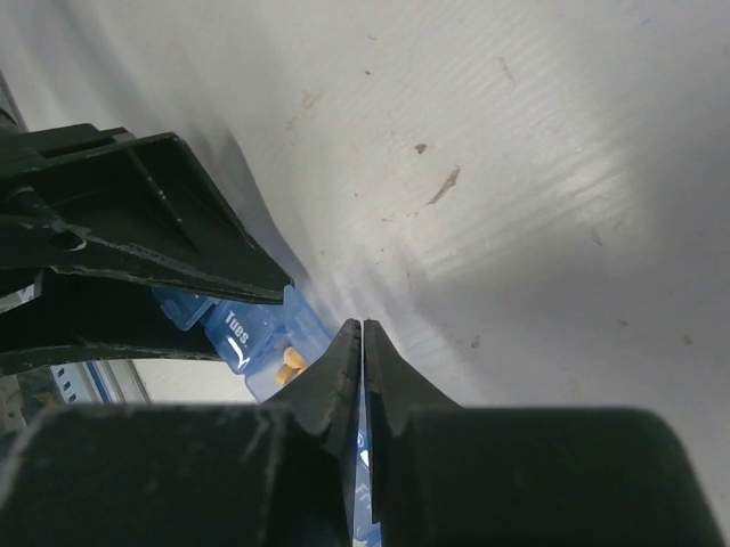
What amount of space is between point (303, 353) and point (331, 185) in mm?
69

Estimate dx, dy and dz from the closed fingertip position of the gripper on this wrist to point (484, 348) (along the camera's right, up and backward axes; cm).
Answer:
(4.3, -0.8, -0.9)

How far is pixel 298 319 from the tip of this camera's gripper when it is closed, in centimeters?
4.4

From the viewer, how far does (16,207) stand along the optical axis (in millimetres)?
133

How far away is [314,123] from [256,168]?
0.037m

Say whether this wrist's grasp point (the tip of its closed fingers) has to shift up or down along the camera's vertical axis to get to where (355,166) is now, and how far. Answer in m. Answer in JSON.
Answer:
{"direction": "up", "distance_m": 0.060}

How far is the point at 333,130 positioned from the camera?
0.572 feet

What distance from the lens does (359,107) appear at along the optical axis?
0.547ft

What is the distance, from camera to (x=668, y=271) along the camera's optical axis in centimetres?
12.5

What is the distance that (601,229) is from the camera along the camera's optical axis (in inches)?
5.20

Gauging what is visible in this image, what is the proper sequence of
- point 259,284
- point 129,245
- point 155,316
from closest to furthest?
1. point 129,245
2. point 259,284
3. point 155,316

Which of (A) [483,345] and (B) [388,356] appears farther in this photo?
(A) [483,345]

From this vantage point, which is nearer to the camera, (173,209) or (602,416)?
(602,416)

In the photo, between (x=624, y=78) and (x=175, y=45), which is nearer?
(x=624, y=78)

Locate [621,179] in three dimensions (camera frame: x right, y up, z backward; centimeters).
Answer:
(7.3, 2.8, -12.7)

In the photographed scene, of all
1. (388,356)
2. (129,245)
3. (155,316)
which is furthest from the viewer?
(155,316)

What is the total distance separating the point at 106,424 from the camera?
3.4 centimetres

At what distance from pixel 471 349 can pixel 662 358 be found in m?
0.058

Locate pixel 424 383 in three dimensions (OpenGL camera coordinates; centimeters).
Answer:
(1.2, -2.2, -9.3)

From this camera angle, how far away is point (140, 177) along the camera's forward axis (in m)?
0.164

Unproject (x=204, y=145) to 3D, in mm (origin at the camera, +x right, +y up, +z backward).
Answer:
(-78, 64, -214)

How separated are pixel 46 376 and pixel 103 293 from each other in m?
0.241

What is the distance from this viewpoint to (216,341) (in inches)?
7.70

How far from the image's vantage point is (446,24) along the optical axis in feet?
0.475

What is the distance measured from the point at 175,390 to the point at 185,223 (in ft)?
0.450

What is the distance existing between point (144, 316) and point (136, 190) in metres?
0.057

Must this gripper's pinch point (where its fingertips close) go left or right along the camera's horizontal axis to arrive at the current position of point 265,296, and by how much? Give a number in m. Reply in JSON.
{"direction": "left", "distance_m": 0.039}
